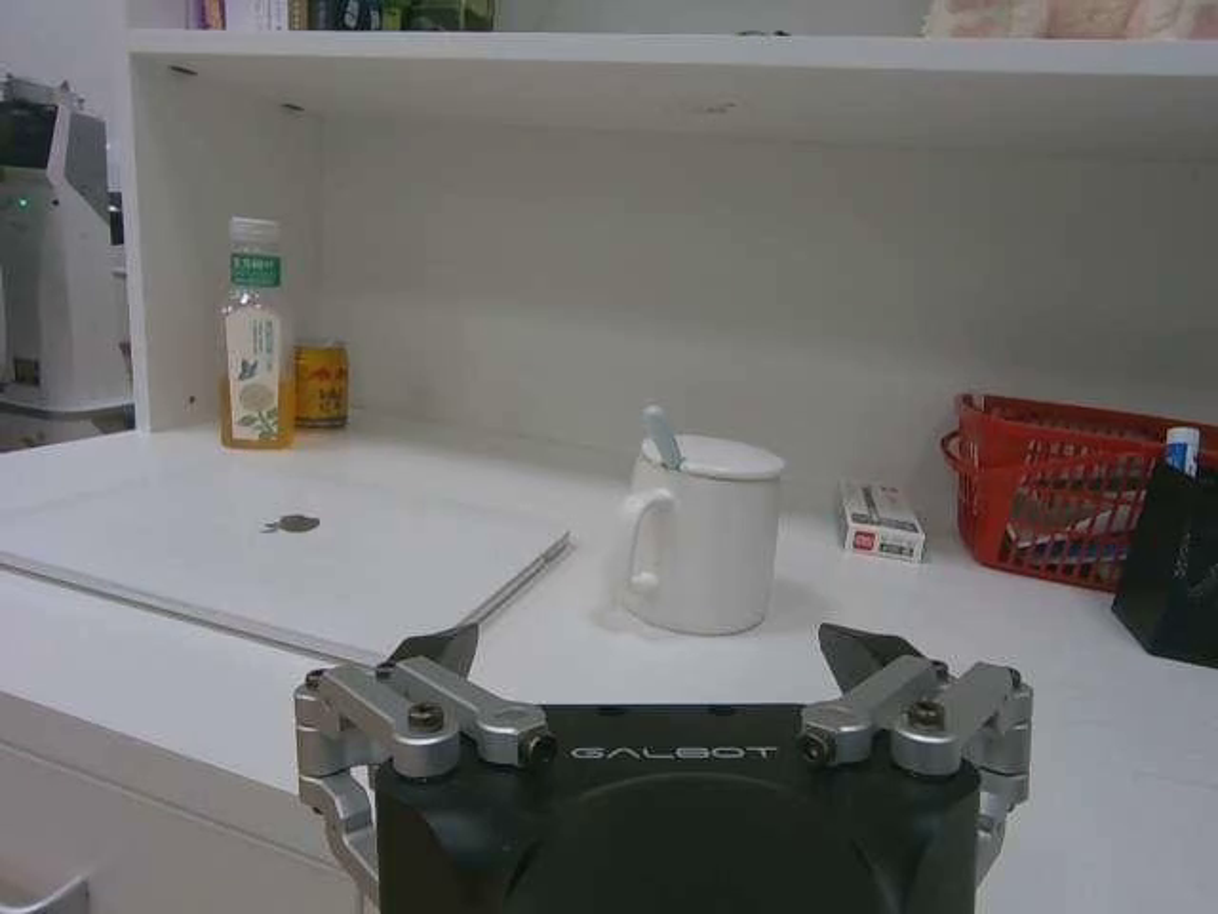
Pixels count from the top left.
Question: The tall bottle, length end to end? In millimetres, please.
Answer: 201 mm

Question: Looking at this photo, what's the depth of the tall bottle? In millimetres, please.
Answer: 655 mm

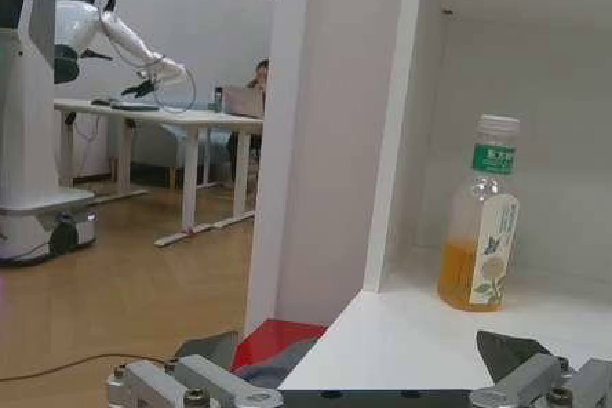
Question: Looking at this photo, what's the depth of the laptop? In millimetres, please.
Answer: 4411 mm

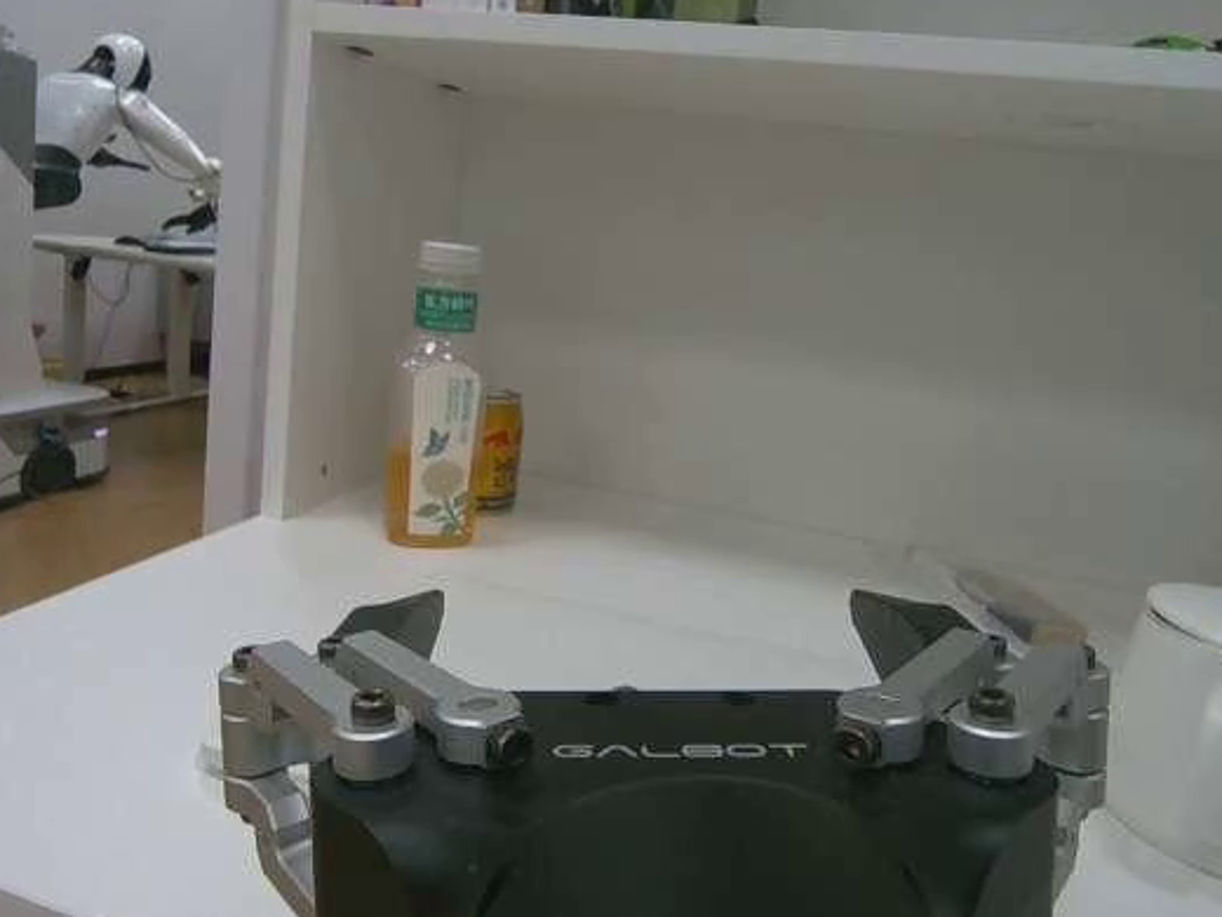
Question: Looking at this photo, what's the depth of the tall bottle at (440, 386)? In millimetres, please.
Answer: 603 mm

